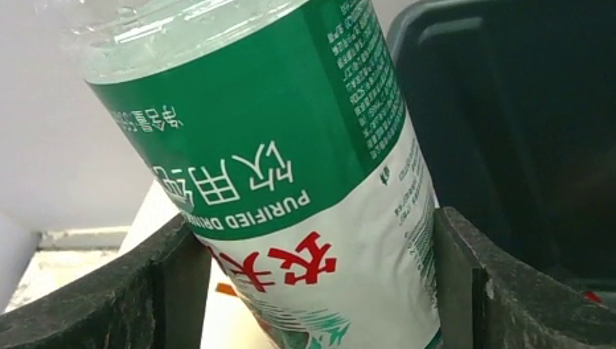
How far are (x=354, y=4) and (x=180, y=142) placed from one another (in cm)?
4.1

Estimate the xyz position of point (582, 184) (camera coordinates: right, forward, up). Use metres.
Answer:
(0.201, 0.407, -0.007)

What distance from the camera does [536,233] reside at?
18.58 inches

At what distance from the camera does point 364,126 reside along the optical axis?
0.11 metres

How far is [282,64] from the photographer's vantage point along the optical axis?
9.9cm

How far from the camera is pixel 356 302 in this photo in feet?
0.43

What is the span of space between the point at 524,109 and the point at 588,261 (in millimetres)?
203

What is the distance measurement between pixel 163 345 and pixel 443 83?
0.909 feet

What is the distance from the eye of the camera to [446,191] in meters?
0.36

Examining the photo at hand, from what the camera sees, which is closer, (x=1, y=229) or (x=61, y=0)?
(x=61, y=0)

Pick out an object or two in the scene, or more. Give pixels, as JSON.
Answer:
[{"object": "green-labelled water bottle", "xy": [259, 130]}]

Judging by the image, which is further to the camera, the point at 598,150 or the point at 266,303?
the point at 598,150

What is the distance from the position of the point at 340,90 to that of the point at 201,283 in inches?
2.33

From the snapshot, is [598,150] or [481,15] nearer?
[481,15]

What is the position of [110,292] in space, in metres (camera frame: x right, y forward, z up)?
(-0.031, 0.093, -0.018)

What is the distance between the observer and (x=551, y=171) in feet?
1.33

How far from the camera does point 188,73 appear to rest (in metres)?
0.10

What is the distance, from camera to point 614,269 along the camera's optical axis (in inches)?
19.14
